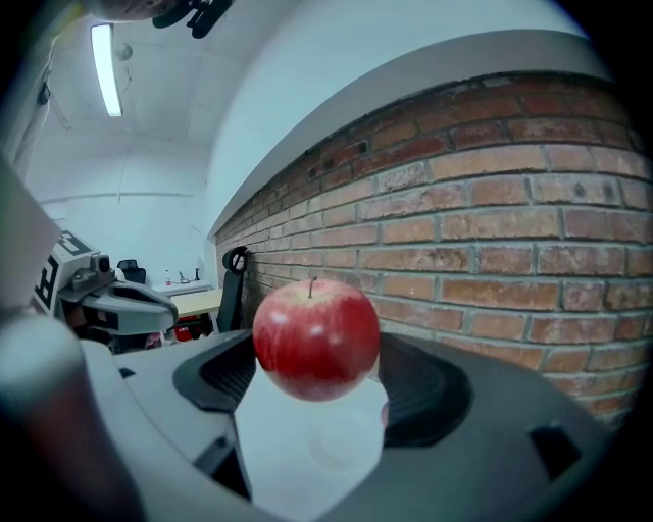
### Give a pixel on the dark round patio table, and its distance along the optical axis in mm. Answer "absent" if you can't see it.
absent

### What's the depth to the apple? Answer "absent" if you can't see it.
About 60 mm.

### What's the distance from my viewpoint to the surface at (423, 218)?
The depth is 263 mm.

